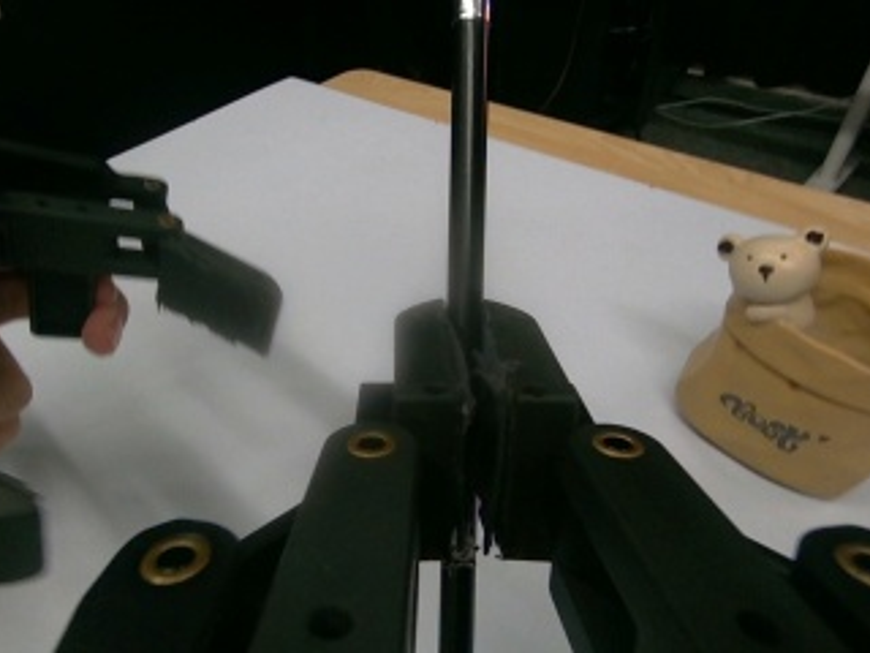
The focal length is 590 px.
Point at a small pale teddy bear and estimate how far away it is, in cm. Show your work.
Pixel: (776, 262)
Endpoints: (773, 235), (773, 319)
Apparent size = 319 - 235 = 84 px
True size ≈ 3.0 cm
Depth = focal length * true size / apparent size = 590 * 3.0 / 84 = 21.1 cm
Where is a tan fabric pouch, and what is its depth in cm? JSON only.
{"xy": [808, 398], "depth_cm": 21.6}
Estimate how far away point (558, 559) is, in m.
0.077
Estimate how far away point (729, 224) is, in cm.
38.9
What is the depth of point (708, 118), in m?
1.821
